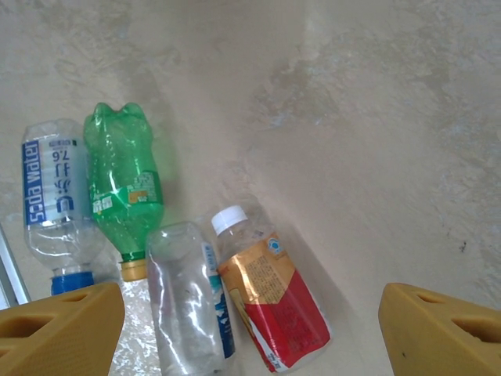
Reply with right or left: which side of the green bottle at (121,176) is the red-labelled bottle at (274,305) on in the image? right
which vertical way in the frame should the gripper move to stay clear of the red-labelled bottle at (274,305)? up
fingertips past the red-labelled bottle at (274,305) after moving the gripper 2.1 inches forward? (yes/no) no
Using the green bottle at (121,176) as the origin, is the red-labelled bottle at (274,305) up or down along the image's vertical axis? down
